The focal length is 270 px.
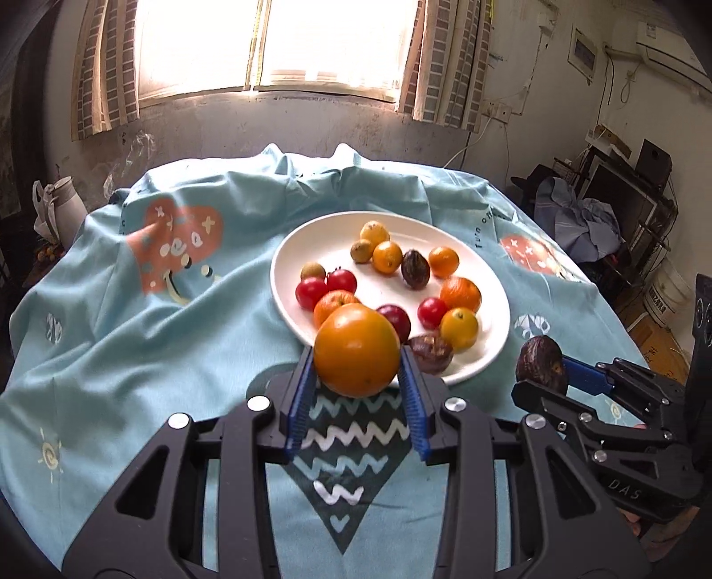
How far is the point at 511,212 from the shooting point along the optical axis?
505 millimetres

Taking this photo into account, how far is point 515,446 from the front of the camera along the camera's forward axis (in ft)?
0.198

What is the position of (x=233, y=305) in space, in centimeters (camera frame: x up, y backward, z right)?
(-2.2, -24.7, -11.9)

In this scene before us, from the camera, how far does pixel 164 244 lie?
0.251 meters

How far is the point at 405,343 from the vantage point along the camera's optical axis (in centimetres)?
22.4

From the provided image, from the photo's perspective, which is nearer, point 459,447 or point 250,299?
point 459,447

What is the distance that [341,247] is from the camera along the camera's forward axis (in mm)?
338

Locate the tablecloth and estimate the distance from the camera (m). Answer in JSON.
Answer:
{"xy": [134, 356], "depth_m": 0.170}

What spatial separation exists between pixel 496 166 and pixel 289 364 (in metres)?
1.321

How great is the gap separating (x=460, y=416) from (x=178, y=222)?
31.7cm

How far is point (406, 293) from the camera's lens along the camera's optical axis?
298 millimetres

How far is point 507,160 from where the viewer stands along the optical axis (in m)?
1.097

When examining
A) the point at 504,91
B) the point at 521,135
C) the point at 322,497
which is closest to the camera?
the point at 322,497

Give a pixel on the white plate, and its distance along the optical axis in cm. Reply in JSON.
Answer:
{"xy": [494, 352], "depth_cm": 21.4}

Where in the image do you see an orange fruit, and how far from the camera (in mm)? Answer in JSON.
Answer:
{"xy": [357, 350], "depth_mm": 101}

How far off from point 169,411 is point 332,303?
0.163 metres

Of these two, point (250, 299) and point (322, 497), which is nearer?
point (322, 497)

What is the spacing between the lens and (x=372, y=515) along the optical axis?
0.449ft

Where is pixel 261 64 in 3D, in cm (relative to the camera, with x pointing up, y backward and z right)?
(74.0, -66.8, -31.9)

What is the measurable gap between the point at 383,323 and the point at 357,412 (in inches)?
4.42
